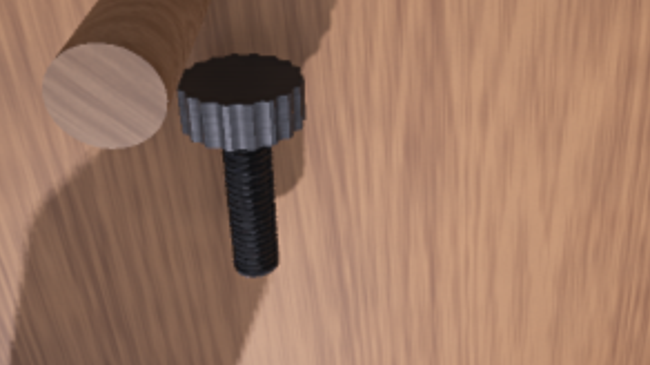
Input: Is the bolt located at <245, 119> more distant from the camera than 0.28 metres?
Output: No.
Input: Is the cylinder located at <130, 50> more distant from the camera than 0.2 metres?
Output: No.
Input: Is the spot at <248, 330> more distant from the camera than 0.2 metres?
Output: Yes.
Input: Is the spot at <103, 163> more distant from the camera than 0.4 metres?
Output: No.
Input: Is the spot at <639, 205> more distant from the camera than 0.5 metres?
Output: No.
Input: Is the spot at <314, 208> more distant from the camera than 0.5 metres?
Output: No.
